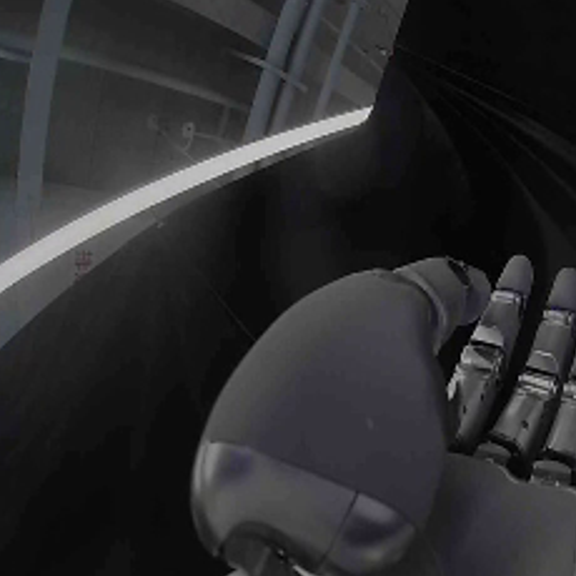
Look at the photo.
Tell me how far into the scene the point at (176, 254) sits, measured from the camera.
93.5 cm
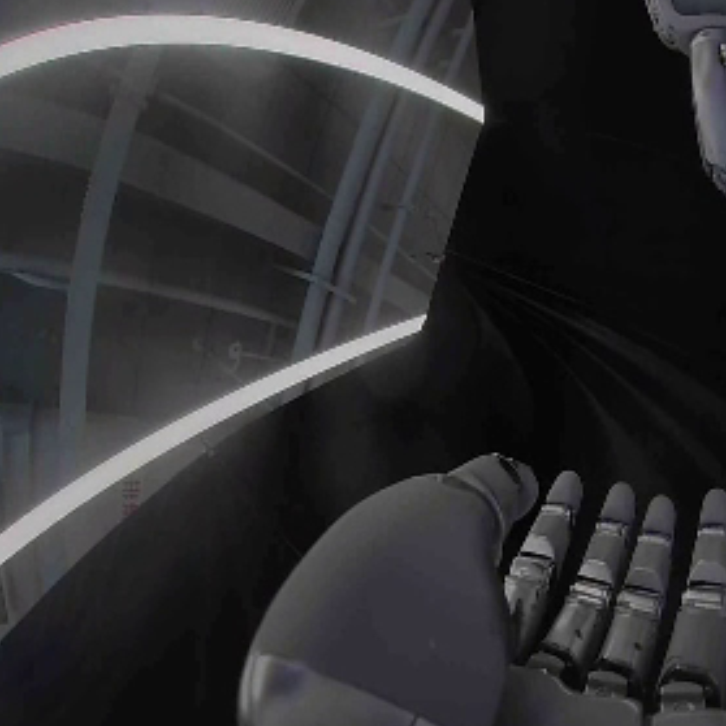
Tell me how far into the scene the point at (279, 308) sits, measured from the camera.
269.0 cm
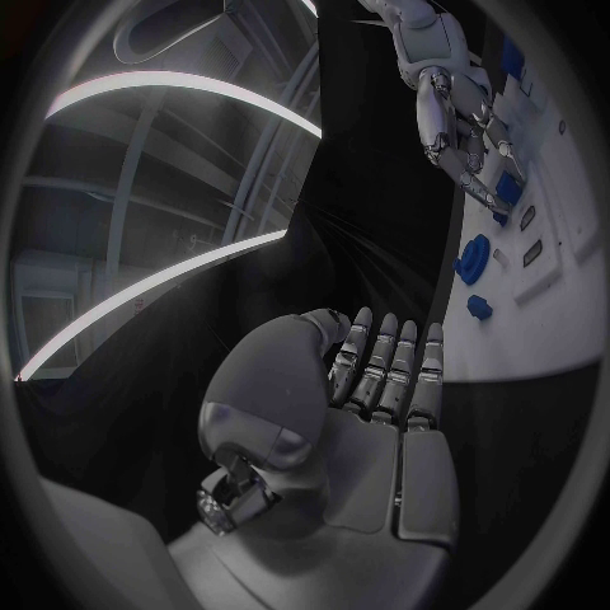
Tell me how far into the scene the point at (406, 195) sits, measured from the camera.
104.5 cm
